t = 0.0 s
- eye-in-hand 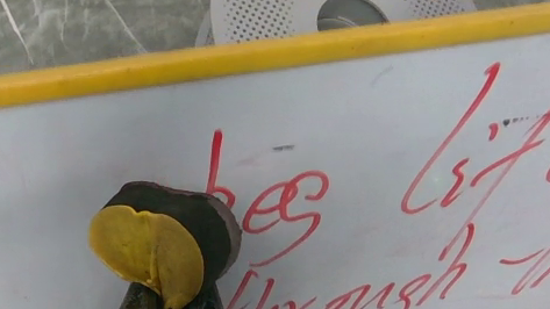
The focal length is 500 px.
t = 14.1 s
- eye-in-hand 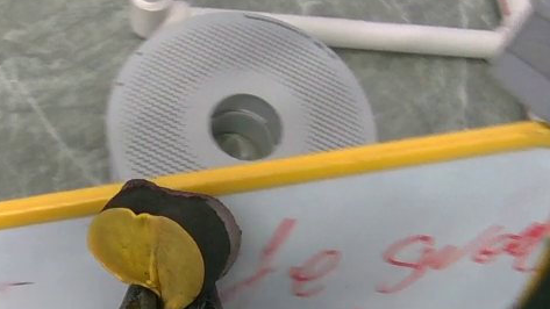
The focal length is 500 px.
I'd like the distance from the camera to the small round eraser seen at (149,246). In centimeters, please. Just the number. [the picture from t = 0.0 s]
12.1
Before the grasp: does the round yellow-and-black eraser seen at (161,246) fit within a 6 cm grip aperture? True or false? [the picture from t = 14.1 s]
True.
